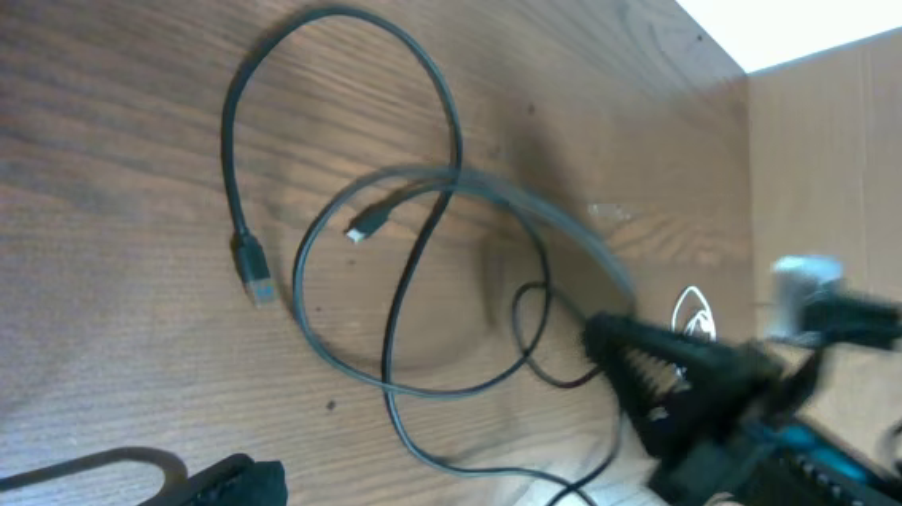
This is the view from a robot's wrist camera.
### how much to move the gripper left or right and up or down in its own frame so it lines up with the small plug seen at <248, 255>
13.0 cm to the left and 2.5 cm down

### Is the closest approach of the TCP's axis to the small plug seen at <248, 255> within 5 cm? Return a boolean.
False

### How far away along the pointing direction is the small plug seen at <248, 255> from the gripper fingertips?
~16.3 cm

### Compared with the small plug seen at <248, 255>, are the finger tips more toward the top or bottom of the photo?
Bottom

